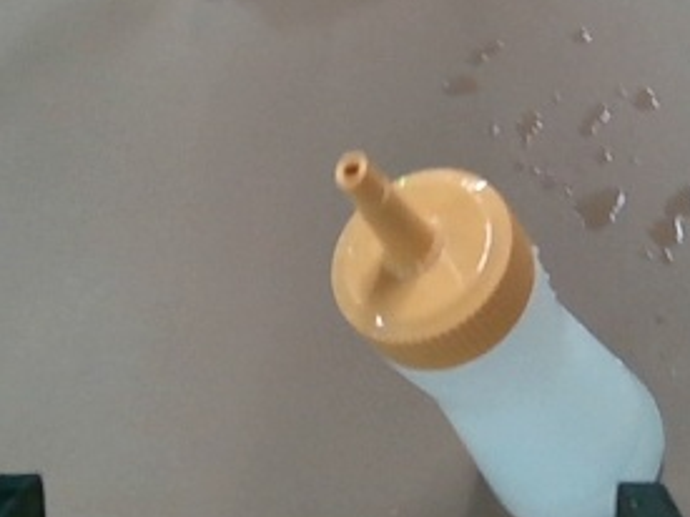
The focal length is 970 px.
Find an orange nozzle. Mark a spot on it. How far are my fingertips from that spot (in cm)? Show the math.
Where the fingertips would meet: at (338, 500), depth ~ 16.4 cm
Orange nozzle: at (410, 242), depth ~ 24.7 cm
Ahead = object depth - fingertip depth = 24.7 - 16.4 = 8.3 cm
Right of the fingertips ~ 1.3 cm
Down from the fingertips ~ -3.6 cm
Straight-line distance = sqrt(ahead**2 + right**2 + down**2) = sqrt(8.3**2 + 1.3**2 + (-3.6)**2) = 9.1 cm
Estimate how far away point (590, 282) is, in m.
0.416
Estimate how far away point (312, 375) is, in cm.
44.6
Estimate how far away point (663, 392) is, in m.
0.377
